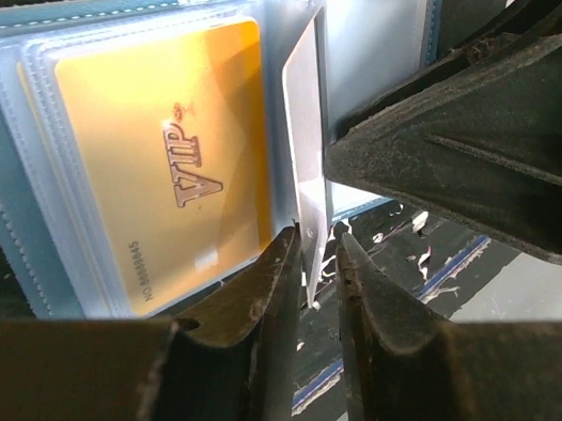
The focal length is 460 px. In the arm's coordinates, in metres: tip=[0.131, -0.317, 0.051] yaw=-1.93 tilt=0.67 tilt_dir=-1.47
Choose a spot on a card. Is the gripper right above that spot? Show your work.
Card: pixel (160, 95)
Spot straight below the gripper: (277, 197)
Error right in the image ~ -0.034 m
Error up in the image ~ 0.048 m
Image right, in the arm's axes = (cos(yaw), sin(yaw)) = (cos(-1.93), sin(-1.93)) = (-0.352, -0.936)
Image up, in the arm's axes = (-sin(yaw), cos(yaw)) = (0.936, -0.352)
Move = error right * image right + error up * image up = -0.034 * (-0.352, -0.936) + 0.048 * (0.936, -0.352) = (0.057, 0.015) m
Target = tip + move = (0.131, -0.317) + (0.057, 0.015) = (0.188, -0.302) m
Distance to move = sqrt(0.057**2 + 0.015**2) = 0.059 m
Lined up (within 0.02 m)? 0.059 >= 0.02, so no
